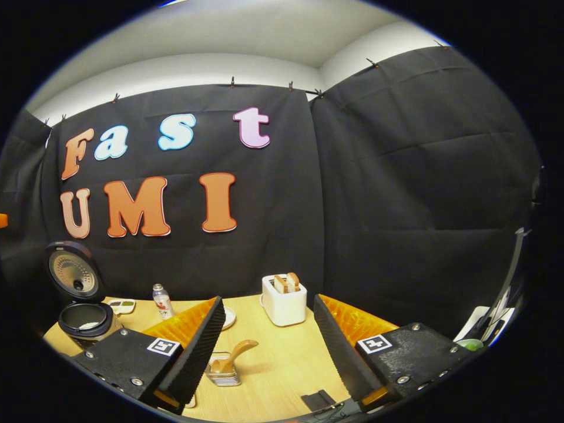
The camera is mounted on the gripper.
From the viewpoint of this shot, is point (363, 298) under 38 centimeters away?
no
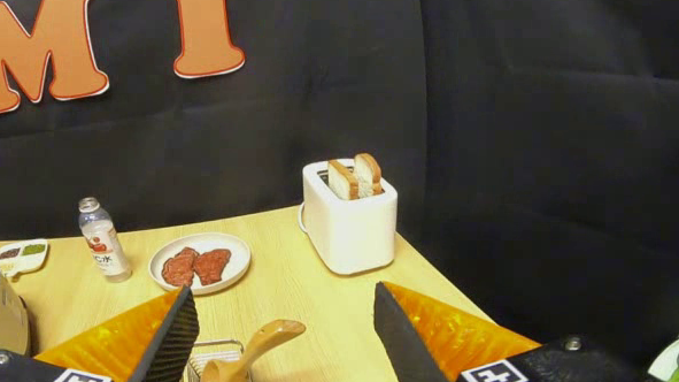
From the viewpoint of this shot, is the small bottle located at (103, 238) under 30 centimeters away?
no
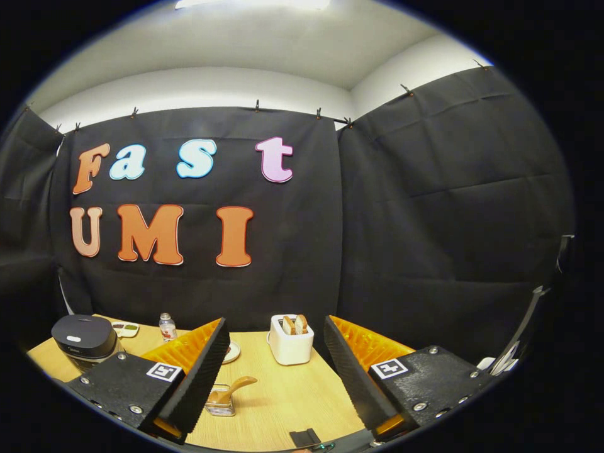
From the viewpoint of this shot, is the small bottle located at (167, 327) under 100 centimeters away?
yes
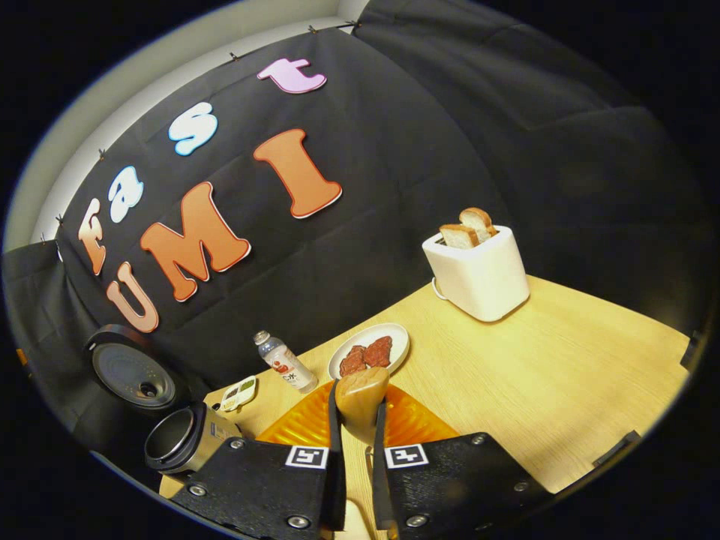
From the viewpoint of this shot, is the wooden spoon located at (360, 401) under 20 centimeters away?
yes
